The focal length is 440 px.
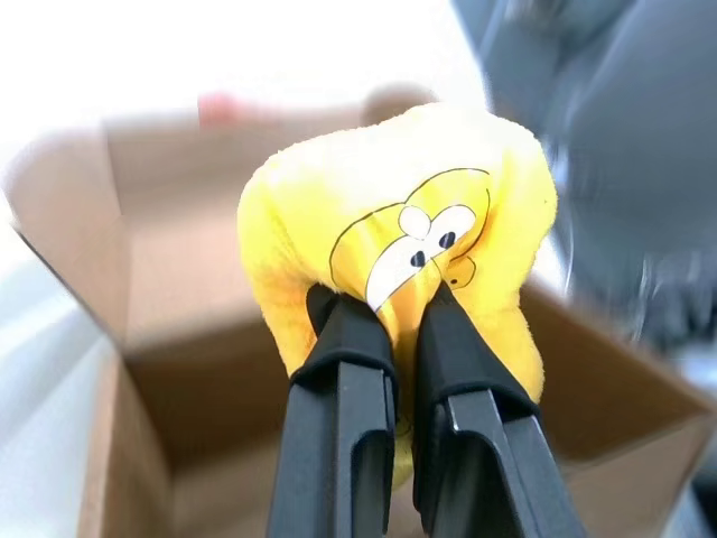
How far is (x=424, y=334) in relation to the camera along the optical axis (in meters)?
0.07

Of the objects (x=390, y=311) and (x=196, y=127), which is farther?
(x=196, y=127)

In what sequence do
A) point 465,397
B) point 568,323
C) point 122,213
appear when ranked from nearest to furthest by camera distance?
1. point 465,397
2. point 568,323
3. point 122,213

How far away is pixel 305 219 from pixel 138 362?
142mm

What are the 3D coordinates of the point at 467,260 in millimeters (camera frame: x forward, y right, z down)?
(95, 24, -2)

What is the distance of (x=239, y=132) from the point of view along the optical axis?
0.30 m

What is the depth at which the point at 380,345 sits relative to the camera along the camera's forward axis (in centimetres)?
7.1

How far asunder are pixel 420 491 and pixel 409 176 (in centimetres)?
5.5

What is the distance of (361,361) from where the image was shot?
2.65 inches

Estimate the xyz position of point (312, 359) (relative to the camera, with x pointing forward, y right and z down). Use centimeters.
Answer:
(6.7, -0.7, 1.3)

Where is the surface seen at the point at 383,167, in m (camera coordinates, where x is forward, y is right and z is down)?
(0.086, 0.005, -0.020)

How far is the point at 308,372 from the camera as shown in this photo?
0.07 metres

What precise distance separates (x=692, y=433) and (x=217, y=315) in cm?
20.8

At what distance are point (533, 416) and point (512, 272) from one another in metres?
0.04

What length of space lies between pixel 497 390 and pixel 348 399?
2.1 cm

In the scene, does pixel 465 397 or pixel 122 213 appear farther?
pixel 122 213

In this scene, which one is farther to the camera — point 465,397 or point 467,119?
point 467,119

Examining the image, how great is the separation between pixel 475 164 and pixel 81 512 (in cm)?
15.5

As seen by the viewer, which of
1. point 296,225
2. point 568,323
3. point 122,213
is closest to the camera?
point 296,225

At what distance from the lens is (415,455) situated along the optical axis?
0.238 feet

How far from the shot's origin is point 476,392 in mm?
63

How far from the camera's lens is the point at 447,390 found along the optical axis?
0.203 ft

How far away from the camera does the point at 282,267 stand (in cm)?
9.7
